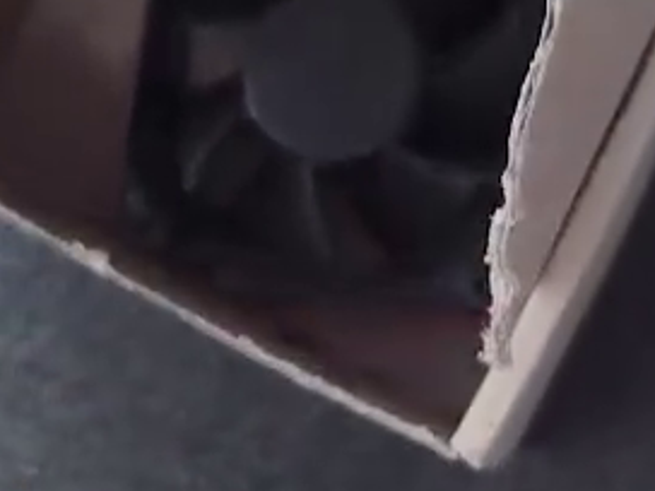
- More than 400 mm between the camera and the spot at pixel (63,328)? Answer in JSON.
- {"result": false}
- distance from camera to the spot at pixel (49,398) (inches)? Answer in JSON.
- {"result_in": 13.2}
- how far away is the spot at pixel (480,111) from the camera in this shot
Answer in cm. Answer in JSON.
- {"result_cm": 27.6}
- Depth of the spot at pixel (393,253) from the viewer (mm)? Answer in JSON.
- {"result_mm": 291}
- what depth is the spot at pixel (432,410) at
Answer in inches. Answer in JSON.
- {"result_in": 12.2}
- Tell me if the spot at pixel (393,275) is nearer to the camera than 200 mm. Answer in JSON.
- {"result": false}
